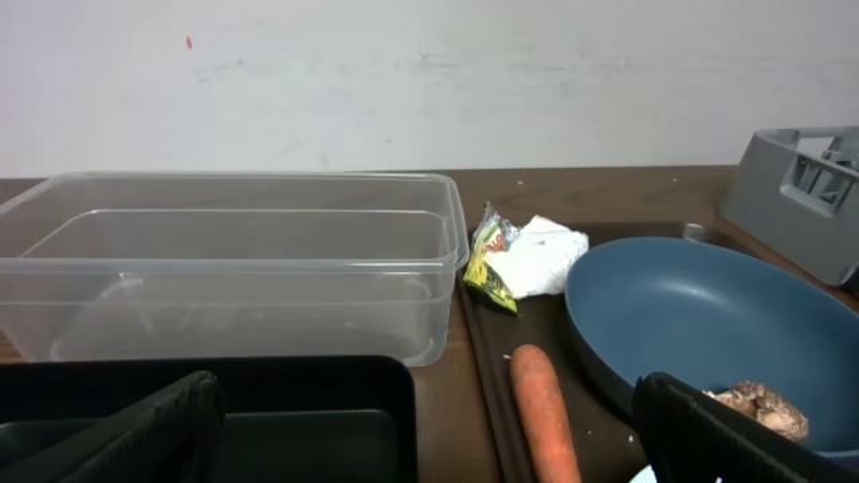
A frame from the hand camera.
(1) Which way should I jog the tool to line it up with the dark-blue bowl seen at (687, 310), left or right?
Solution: From what I can see, right.
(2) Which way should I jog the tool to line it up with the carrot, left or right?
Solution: From what I can see, right.
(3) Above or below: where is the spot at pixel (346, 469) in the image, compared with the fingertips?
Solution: The spot at pixel (346, 469) appears below the fingertips in the image.
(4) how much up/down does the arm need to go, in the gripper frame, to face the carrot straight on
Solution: Nudge it 0.129 meters down.
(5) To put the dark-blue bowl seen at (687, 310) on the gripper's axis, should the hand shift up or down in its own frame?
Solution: You'd move down.
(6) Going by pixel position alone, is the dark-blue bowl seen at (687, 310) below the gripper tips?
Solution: No.
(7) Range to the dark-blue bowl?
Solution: It's about 0.366 meters away.
